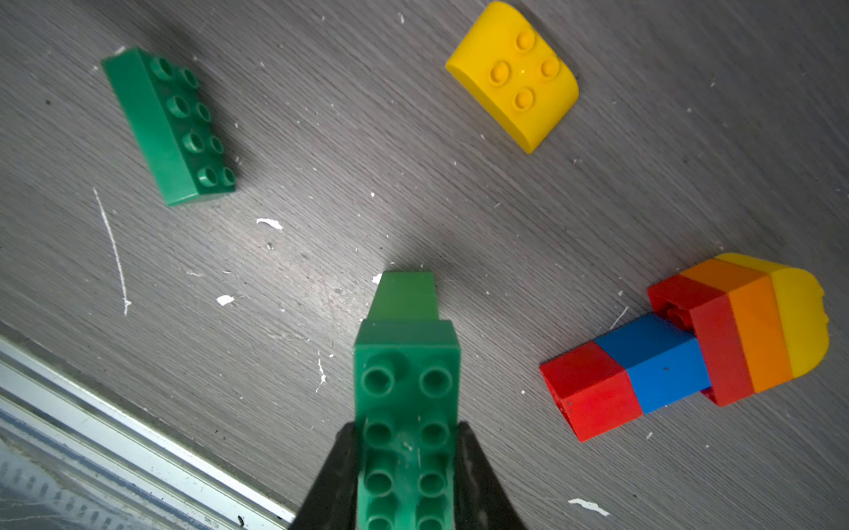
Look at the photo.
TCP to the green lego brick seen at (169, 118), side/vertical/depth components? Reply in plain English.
Seen from the gripper's frame, the fingertips reach the green lego brick seen at (169, 118) by moving 0.115 metres to the left, 0.084 metres up and 0.091 metres forward.
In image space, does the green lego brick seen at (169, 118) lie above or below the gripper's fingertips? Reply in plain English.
In the camera image, the green lego brick seen at (169, 118) is above the gripper's fingertips.
